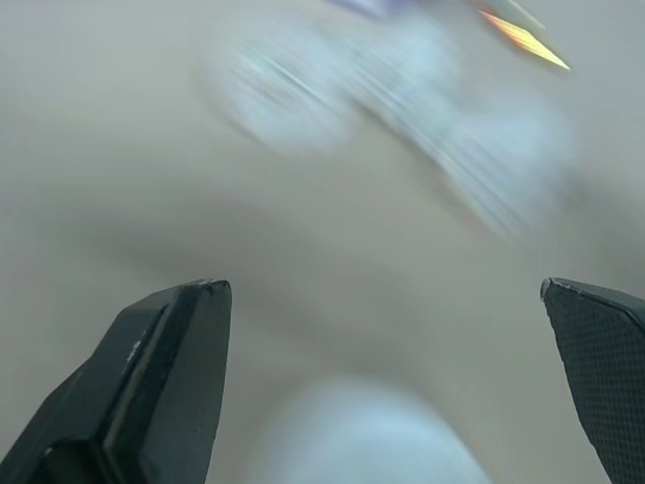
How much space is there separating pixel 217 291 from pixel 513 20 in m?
0.45

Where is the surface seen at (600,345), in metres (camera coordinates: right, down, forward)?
(0.048, 0.018, 0.078)

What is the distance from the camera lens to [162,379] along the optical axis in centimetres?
6.3

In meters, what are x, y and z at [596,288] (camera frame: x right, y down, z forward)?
(0.052, 0.009, 0.086)

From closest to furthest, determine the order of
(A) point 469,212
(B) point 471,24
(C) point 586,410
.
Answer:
1. (C) point 586,410
2. (A) point 469,212
3. (B) point 471,24

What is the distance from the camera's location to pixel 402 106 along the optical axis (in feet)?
0.94

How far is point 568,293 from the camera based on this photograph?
0.09 meters

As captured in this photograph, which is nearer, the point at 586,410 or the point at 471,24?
the point at 586,410

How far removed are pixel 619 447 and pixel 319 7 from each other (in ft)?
1.35

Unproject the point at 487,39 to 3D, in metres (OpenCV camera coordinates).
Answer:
(0.141, -0.173, 0.394)

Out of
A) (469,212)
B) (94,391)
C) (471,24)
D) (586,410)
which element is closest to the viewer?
(94,391)

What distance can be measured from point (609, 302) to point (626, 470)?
0.03 metres

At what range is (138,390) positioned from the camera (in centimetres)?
5.9

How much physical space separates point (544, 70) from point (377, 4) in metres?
0.15

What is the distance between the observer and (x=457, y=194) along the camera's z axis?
0.24 meters

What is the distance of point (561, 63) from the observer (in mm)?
374

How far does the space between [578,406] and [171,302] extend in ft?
0.25

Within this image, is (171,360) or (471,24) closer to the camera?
(171,360)

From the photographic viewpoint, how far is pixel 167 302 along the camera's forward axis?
7.6 centimetres

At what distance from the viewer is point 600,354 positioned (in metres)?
0.08

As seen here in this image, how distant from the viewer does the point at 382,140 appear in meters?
0.27

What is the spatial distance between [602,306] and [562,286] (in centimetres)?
1.5
